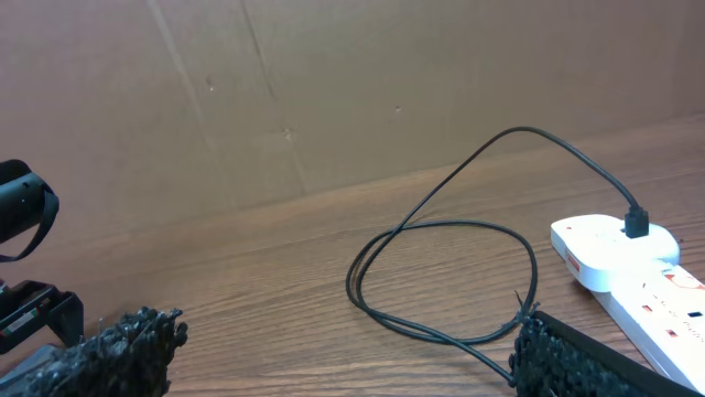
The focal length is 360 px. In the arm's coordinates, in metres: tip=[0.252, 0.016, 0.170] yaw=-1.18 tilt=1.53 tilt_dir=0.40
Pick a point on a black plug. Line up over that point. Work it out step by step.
Black plug: at (637, 216)
Going straight down, the gripper lands: below the picture
Offset right in the picture ~ 0.192 m
Offset up in the picture ~ 0.160 m
Picture right, in the arm's axes = (cos(yaw), sin(yaw)) = (cos(-1.18), sin(-1.18)) = (0.381, -0.925)
Picture up, in the arm's axes = (-sin(yaw), cos(yaw)) = (0.925, 0.381)
Move = offset right * picture right + offset up * picture up = 0.192 * (0.381, -0.925) + 0.160 * (0.925, 0.381) = (0.221, -0.117) m
Goal = tip + move = (0.252, 0.016) + (0.221, -0.117) = (0.473, -0.101) m
Length of the move = sqrt(0.221**2 + (-0.117)**2) = 0.250 m
Lined up to begin with (within 0.02 m)? 0.250 >= 0.02, so no
